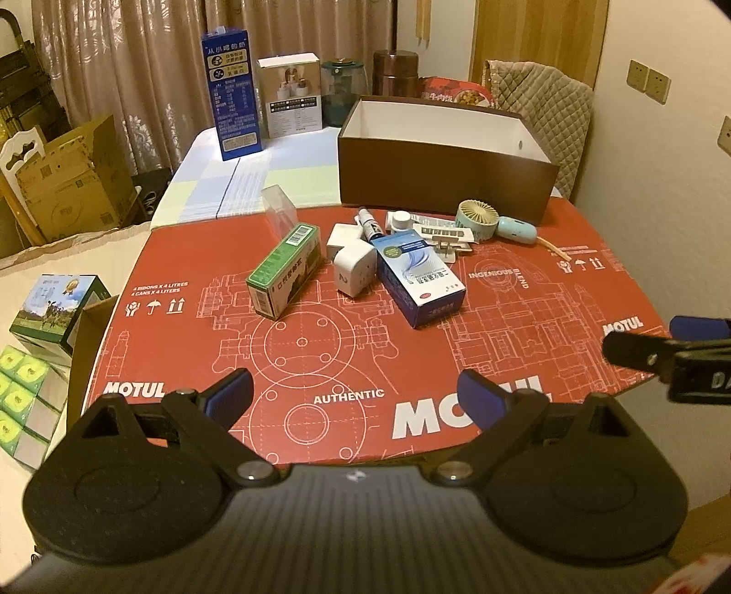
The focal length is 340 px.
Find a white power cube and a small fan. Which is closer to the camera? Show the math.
White power cube: at (354, 265), depth ≈ 36.9 cm
Small fan: at (475, 215), depth ≈ 46.1 cm
Depths: 36.9 < 46.1
Closer to the camera: white power cube
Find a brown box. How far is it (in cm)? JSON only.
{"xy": [427, 155], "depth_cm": 45.4}
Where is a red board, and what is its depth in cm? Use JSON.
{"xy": [348, 384], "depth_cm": 32.9}
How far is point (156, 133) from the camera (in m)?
1.469
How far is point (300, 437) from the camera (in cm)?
29.0
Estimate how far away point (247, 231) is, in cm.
50.3
